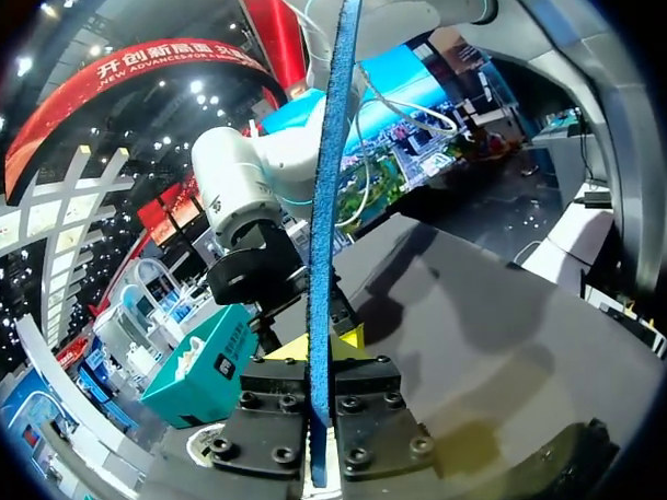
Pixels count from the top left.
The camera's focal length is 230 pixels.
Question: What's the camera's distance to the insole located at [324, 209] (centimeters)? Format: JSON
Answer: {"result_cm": 7.2}

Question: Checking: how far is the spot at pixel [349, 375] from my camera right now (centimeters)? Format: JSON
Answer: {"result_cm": 7.5}

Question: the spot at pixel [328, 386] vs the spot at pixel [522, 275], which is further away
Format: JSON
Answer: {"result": "spot at pixel [522, 275]"}

